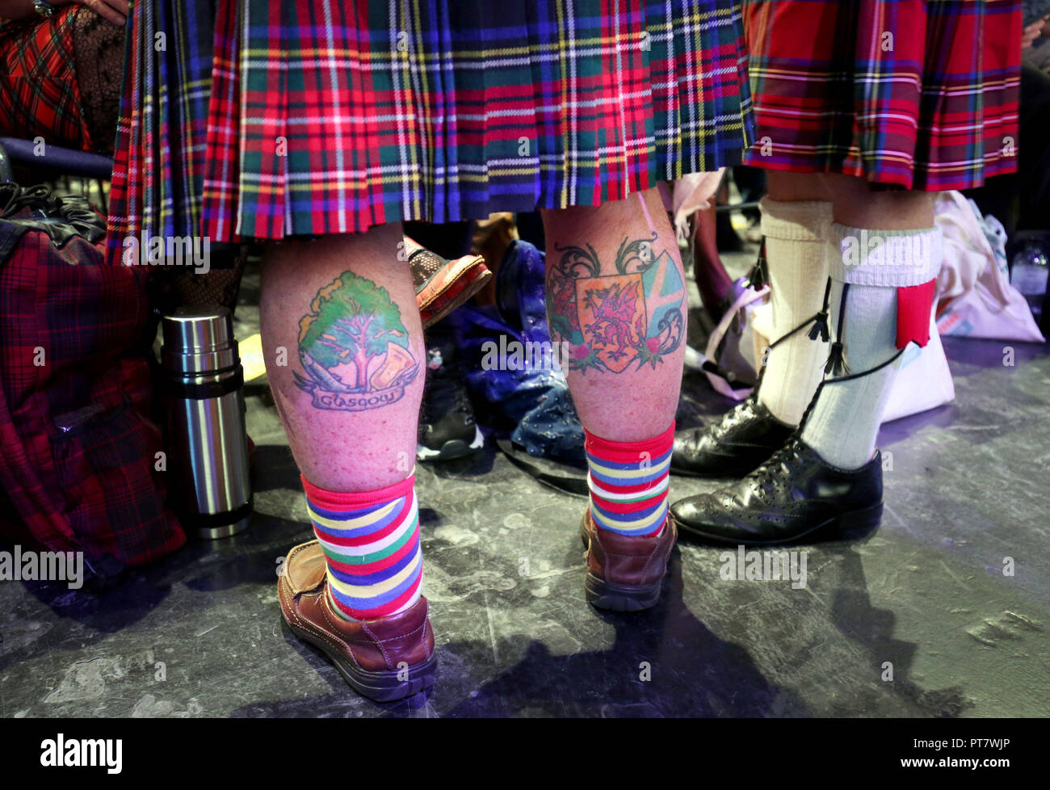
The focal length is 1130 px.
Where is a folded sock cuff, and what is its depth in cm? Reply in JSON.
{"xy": [884, 255], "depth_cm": 107.2}
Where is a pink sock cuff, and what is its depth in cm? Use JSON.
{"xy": [355, 496], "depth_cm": 89.3}
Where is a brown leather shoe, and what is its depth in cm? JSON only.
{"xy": [363, 640], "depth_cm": 95.7}
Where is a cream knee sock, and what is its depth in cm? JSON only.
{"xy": [865, 334], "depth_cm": 110.8}
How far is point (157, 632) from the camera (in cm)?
104.8
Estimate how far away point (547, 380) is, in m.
1.47
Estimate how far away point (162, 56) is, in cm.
83.1
